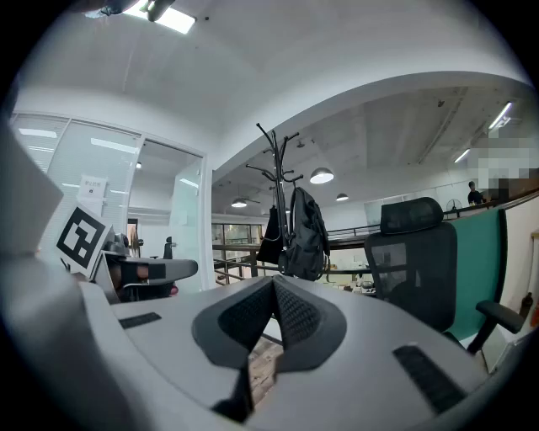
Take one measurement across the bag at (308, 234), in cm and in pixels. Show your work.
Real span ~ 14.4 cm
Opposite edges: (292, 233), (326, 236)
Span in pixels = sqrt((326 - 292)**2 + (236 - 233)**2) = 34 px
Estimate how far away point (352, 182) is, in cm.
495.8
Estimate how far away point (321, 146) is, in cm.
327.7
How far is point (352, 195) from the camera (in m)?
5.426
